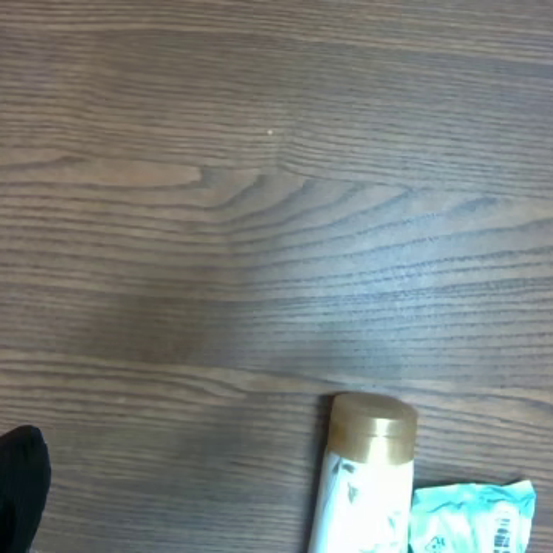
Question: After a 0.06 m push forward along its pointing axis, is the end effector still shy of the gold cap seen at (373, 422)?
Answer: yep

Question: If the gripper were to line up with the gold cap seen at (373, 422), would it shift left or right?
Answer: right

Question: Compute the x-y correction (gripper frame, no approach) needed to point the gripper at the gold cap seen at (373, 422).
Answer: right 0.036 m, down 0.109 m

